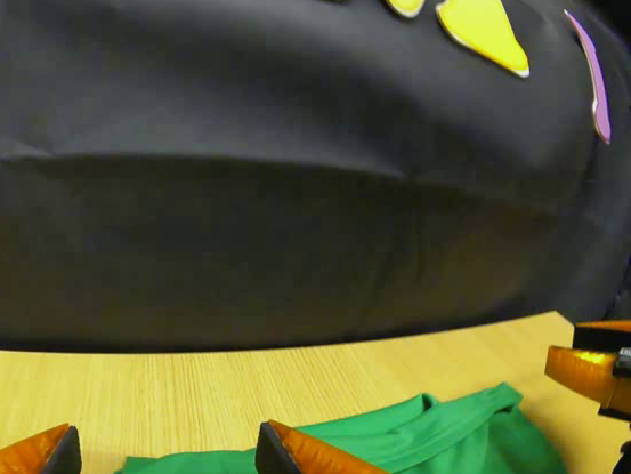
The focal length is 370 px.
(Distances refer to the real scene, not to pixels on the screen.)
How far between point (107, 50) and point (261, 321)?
0.847 ft

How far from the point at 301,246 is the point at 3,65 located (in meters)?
0.256

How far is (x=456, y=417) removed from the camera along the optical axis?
0.816 ft

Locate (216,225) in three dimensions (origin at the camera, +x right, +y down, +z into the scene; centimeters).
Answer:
(-6.7, -0.9, 24.3)

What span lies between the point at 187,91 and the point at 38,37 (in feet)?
0.359

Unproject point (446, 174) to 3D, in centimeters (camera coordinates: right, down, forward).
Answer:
(12.0, -6.4, 30.7)

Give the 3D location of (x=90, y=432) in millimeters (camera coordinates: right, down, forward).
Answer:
(-131, 140, 164)

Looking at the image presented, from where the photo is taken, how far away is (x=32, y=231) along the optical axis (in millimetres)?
187

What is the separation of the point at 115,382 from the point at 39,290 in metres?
0.098

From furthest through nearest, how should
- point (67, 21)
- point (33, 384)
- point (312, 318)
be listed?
point (312, 318), point (33, 384), point (67, 21)

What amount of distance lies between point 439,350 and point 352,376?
0.410ft

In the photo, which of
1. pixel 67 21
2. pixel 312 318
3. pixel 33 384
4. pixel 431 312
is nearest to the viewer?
pixel 67 21

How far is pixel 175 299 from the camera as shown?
252mm

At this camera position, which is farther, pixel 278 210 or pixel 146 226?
pixel 278 210

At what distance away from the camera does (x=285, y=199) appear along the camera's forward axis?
256 mm

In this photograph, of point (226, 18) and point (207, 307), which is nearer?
point (226, 18)

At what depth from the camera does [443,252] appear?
0.343 m

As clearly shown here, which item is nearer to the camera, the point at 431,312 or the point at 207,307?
the point at 207,307

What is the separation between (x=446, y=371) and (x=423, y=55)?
12.40 inches

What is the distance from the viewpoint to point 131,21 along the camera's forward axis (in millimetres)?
174

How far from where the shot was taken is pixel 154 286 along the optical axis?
0.241 metres

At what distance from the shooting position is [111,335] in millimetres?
242

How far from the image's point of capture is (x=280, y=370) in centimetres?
28.0
